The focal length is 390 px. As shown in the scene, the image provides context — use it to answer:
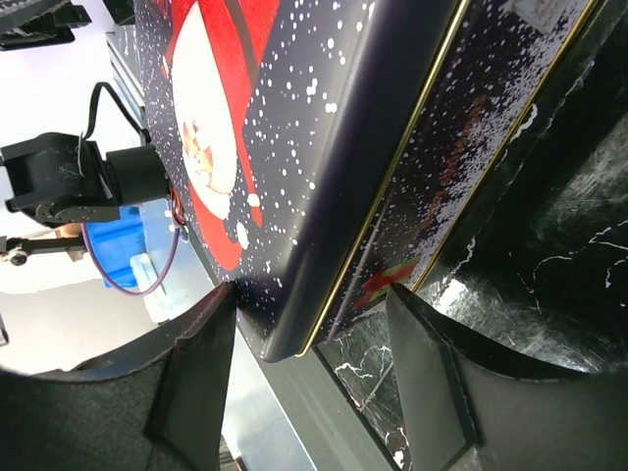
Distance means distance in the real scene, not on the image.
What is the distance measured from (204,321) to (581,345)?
0.355 feet

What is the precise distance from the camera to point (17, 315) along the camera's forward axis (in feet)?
4.67

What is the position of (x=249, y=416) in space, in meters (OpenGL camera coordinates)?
(-0.087, -0.225, -0.486)

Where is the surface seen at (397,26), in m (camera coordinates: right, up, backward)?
(0.013, 0.035, -0.063)

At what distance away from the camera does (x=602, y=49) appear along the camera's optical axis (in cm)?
8.8

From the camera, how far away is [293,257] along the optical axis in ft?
0.32

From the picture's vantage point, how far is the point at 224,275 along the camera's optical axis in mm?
154

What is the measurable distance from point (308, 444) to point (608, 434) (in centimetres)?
32.8

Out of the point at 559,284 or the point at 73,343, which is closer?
the point at 559,284

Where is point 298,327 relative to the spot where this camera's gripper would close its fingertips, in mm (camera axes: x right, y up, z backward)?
(-4, -7, 31)

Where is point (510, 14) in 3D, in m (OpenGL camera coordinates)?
(0.036, 0.043, -0.072)

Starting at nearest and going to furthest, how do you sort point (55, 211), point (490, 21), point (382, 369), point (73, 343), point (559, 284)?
point (490, 21)
point (559, 284)
point (382, 369)
point (55, 211)
point (73, 343)

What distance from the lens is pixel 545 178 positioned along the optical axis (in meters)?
0.11

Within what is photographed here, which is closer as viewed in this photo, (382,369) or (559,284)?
(559,284)

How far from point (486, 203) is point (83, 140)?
0.41 metres

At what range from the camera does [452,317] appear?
152 mm

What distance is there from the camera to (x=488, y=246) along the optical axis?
0.13m

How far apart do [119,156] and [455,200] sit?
15.65 inches

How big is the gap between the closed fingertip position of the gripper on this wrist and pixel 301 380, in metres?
0.18

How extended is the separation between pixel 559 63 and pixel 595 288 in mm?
60

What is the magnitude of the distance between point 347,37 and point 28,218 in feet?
1.39

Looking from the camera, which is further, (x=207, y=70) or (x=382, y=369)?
(x=382, y=369)

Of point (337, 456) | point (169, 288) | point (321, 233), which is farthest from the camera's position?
point (169, 288)

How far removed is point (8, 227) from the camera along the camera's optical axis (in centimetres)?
36.2

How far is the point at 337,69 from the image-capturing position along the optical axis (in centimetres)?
6.9

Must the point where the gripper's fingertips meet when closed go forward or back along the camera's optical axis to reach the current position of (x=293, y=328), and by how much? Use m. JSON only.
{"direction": "back", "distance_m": 0.032}

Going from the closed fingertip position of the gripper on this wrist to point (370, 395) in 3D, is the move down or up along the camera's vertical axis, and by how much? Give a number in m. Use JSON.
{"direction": "down", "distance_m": 0.072}
